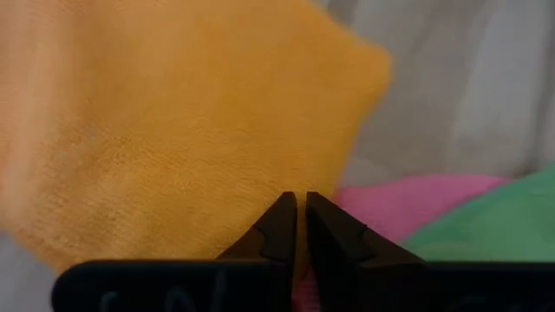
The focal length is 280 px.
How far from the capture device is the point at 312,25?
12.7 centimetres

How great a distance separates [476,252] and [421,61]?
103mm

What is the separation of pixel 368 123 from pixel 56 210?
0.433ft

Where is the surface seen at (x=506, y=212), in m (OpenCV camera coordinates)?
(0.097, 0.023, 0.118)

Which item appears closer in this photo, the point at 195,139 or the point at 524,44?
the point at 195,139

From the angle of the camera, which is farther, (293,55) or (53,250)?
(293,55)

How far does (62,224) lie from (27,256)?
0.024 m

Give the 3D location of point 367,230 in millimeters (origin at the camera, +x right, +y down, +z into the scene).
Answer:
(22, 19, 72)

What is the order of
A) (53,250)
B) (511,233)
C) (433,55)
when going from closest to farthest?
(53,250)
(511,233)
(433,55)

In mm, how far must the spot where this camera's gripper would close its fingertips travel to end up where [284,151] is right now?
23

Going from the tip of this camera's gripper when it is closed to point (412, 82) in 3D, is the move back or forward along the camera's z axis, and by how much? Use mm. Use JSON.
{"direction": "forward", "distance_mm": 41}

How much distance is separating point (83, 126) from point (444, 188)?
0.144 meters

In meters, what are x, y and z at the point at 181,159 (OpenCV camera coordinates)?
(-0.037, 0.000, 0.105)

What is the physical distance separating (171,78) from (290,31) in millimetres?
55

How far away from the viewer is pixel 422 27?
0.162m

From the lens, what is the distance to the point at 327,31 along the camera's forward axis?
0.128 m

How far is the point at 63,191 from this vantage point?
9.5cm

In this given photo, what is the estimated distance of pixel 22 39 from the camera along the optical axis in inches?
4.22

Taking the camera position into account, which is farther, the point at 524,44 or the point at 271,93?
the point at 524,44

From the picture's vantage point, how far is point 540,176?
13.2 centimetres

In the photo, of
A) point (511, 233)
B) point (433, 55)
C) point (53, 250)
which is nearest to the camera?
point (53, 250)

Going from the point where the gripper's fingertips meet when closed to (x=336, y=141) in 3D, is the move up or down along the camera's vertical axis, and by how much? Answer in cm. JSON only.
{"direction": "up", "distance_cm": 2.6}

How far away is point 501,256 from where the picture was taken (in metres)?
0.111

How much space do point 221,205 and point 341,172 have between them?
0.188 feet

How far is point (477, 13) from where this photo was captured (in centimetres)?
17.3

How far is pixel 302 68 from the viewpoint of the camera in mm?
121

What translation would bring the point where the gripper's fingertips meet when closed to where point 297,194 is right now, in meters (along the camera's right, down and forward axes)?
(-0.003, -0.005, -0.001)
